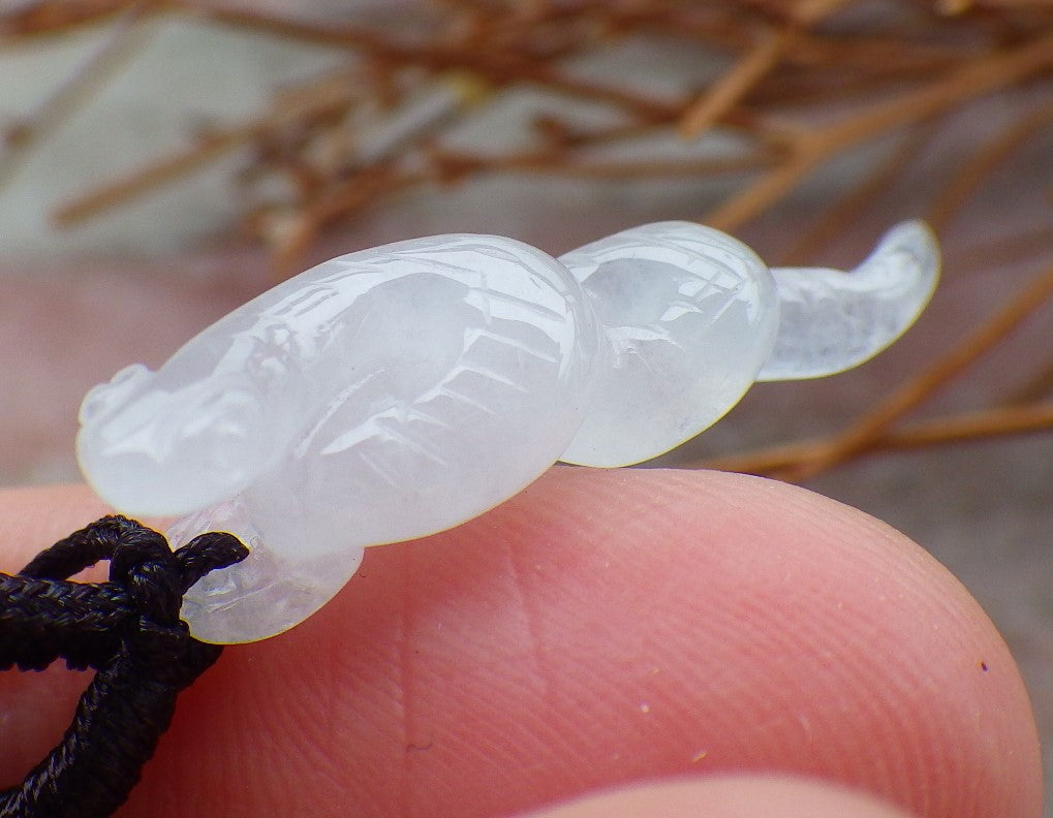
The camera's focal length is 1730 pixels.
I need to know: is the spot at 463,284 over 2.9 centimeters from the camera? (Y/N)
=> Y
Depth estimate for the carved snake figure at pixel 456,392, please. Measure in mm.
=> 53 millimeters
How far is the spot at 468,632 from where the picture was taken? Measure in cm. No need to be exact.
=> 5 centimeters
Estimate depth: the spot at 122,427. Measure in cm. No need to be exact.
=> 5 centimeters
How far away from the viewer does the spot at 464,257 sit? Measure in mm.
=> 54 millimeters
